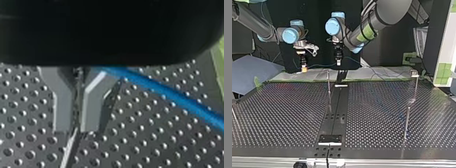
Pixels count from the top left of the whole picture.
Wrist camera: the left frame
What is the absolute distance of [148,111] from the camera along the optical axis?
0.476m

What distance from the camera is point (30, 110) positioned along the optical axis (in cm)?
44.0

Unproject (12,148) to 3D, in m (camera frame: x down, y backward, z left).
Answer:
(0.059, -0.394, 0.090)

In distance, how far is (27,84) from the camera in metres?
0.461

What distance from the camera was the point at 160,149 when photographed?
440 millimetres

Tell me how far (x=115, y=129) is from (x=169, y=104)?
7.9cm

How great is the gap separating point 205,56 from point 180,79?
0.067 meters

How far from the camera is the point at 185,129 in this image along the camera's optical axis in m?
0.471

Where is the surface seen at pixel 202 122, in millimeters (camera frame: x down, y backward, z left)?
(40, -486, -94)

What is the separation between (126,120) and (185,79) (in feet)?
0.358

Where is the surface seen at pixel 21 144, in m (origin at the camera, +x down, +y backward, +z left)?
(0.055, -0.402, 0.083)

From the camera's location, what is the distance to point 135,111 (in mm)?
472

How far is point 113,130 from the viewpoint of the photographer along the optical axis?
1.462ft

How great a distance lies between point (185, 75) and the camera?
539mm

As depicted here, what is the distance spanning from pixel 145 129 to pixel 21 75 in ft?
0.465

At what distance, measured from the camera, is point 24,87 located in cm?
46.0
